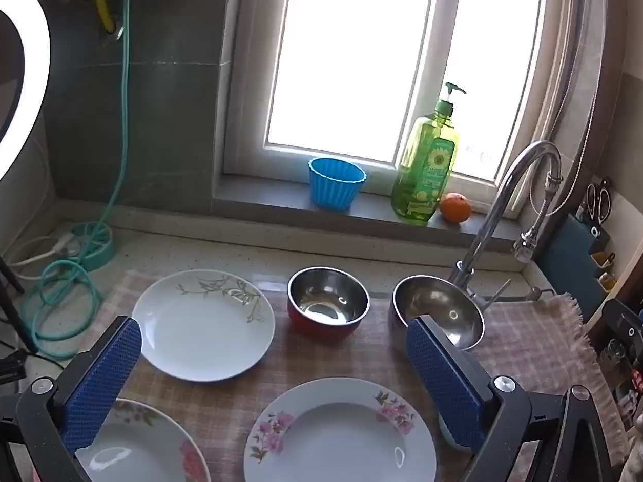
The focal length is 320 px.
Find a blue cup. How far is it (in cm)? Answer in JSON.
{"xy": [327, 187], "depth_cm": 55.6}
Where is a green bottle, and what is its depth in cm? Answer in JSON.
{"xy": [427, 163], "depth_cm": 52.4}
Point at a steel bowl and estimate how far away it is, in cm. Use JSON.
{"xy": [330, 302], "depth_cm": 43.6}
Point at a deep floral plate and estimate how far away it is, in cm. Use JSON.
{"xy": [338, 459], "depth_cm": 25.8}
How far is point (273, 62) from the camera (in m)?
0.541
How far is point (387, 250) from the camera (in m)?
0.602
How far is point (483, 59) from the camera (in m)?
0.538
